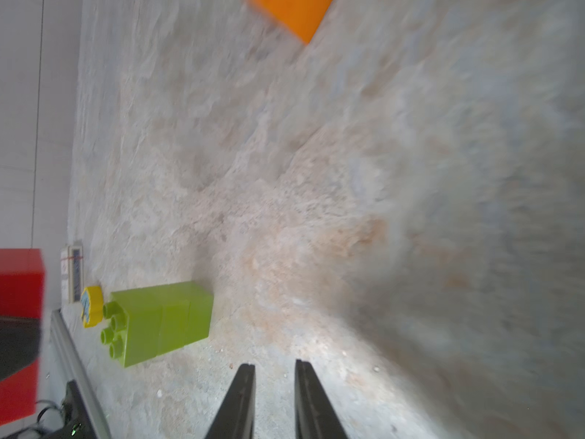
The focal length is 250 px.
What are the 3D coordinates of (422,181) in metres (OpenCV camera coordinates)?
(0.051, -0.014, 0.103)

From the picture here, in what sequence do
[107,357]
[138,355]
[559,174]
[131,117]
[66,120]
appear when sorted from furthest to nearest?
[66,120], [107,357], [131,117], [138,355], [559,174]

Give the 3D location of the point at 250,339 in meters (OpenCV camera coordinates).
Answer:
(-0.027, 0.072, 0.152)

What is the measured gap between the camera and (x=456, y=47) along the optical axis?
0.10m

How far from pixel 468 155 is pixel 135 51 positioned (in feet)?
1.11

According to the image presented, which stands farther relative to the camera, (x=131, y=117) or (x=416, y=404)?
(x=131, y=117)

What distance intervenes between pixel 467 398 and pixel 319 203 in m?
0.09

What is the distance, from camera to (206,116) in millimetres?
190

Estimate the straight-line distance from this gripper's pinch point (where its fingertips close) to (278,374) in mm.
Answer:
54

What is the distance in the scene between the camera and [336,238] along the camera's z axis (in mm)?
123

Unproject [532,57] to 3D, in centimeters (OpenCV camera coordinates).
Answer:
(7.5, -4.7, 8.7)

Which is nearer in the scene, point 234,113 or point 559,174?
point 559,174

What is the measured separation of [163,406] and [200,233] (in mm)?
163

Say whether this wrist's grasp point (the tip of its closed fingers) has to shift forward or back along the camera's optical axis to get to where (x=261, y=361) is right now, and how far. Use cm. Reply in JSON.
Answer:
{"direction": "forward", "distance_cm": 5.4}

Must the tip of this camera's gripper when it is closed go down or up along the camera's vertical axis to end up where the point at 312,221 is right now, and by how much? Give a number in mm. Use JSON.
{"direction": "up", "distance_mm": 54}

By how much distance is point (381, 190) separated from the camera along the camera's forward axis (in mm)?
112

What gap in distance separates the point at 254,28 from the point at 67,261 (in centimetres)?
44.4

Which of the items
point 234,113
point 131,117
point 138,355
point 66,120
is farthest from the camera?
point 66,120

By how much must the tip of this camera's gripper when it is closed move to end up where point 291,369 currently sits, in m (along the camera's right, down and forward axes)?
(0.006, 0.022, 0.041)

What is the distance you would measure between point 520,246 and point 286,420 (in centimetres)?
13.3

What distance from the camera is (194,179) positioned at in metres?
0.20

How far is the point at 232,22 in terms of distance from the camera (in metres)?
0.17

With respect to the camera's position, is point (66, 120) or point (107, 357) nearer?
point (107, 357)

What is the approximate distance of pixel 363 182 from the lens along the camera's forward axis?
11.6 cm

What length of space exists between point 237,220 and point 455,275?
0.12 m

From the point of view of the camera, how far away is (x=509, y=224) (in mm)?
87

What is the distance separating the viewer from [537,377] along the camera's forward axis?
81 mm
